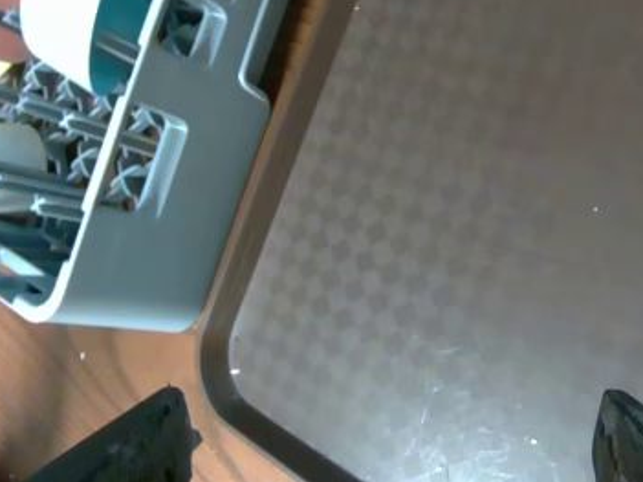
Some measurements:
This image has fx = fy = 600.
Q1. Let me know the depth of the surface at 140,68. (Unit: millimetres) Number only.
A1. 326

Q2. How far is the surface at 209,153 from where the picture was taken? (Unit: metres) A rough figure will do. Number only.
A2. 0.38

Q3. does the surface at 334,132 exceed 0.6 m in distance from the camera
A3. No

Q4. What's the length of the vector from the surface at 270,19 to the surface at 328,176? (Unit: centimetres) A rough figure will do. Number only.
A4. 11

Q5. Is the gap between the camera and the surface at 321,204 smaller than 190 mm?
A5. No

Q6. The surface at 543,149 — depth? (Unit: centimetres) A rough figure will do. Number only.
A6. 29

